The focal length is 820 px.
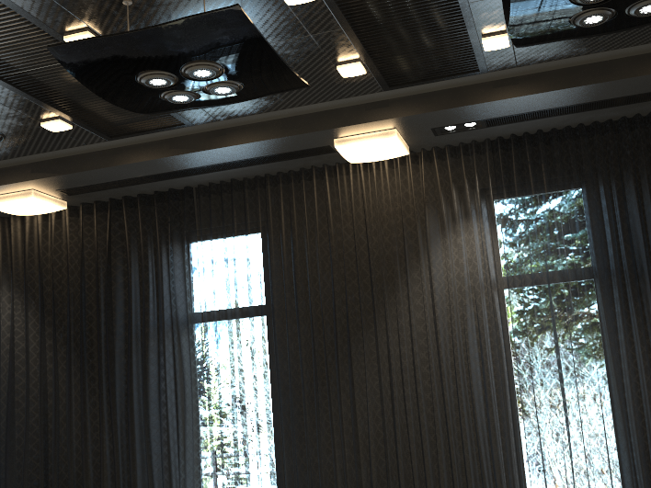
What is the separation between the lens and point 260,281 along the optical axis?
690 cm

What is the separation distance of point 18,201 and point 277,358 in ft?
8.76

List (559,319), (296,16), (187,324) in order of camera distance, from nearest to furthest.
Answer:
(296,16) → (559,319) → (187,324)

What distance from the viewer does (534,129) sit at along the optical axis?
21.4 ft

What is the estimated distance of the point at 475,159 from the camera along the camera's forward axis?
6523 millimetres

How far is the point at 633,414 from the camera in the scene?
19.2 ft

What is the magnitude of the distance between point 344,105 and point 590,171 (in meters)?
1.98

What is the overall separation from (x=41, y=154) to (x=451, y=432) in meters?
3.98

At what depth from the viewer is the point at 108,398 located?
7.21 metres

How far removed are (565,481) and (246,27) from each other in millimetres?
4111

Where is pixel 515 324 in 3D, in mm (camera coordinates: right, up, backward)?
(1484, -632, -6337)

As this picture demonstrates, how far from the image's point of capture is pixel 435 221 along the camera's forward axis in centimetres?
661

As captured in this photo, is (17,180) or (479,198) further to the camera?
(17,180)

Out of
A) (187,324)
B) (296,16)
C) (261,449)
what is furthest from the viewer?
(187,324)

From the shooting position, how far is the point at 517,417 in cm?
607

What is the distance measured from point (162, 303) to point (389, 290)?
2.00m

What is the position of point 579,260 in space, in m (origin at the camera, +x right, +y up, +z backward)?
(1.96, -0.13, -6.26)

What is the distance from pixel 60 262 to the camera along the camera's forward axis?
7599 mm

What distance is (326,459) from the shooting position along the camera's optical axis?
21.4ft

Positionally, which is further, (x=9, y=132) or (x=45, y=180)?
(x=45, y=180)

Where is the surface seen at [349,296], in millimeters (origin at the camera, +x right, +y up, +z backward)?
(200, -429, -6663)

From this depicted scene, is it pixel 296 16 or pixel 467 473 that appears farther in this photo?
pixel 467 473

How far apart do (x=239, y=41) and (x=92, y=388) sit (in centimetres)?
427
